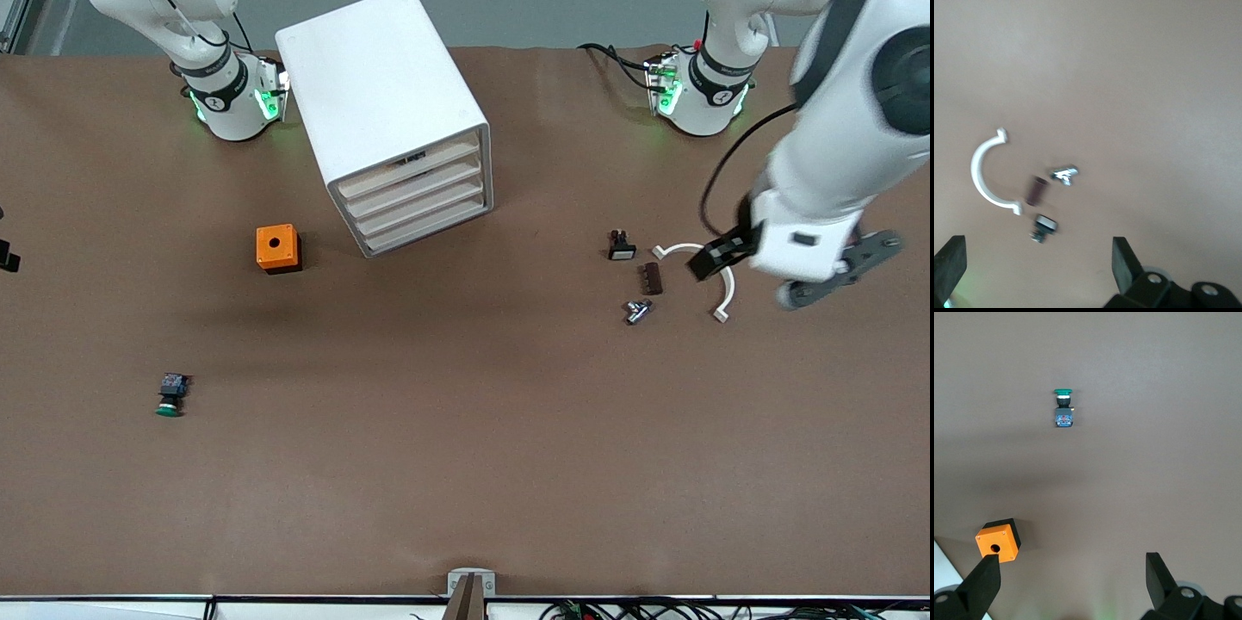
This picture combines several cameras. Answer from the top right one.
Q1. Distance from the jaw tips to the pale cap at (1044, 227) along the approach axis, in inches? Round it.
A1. Roughly 15 inches.

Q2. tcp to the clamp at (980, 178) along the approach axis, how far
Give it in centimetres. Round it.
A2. Looks like 42 centimetres.

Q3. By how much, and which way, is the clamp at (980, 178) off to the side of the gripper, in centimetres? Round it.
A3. About 16 centimetres left, I think.

